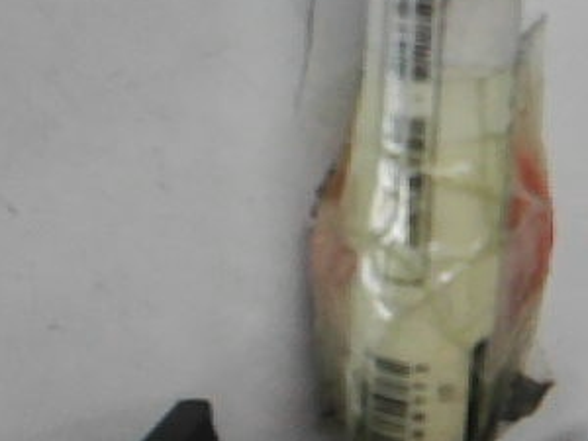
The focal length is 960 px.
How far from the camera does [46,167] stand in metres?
0.114

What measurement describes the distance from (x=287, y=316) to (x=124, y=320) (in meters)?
0.020

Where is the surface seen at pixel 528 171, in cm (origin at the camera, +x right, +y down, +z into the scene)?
(2.6, -0.6, 10.7)

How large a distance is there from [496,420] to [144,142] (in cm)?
5.2

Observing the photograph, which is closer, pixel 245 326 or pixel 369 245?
pixel 369 245

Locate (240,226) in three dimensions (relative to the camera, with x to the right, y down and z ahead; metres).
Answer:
(-0.006, 0.001, 0.118)

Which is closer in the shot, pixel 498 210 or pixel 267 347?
pixel 498 210

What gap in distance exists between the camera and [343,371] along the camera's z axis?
107 millimetres

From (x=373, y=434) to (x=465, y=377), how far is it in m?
0.012

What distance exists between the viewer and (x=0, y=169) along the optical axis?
113 mm

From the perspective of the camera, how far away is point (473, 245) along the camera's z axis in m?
0.096

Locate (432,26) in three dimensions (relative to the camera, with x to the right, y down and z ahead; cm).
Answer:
(1.3, -1.8, 9.0)

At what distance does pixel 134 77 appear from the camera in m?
0.113

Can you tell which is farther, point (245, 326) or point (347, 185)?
point (245, 326)

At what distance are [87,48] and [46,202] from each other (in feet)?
0.060

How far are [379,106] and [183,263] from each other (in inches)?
1.43

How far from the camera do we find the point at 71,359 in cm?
12.0

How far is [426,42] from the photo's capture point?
0.091 meters

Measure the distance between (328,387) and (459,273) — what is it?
0.027 meters

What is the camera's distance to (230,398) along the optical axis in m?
0.124

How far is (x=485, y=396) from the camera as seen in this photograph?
104 millimetres
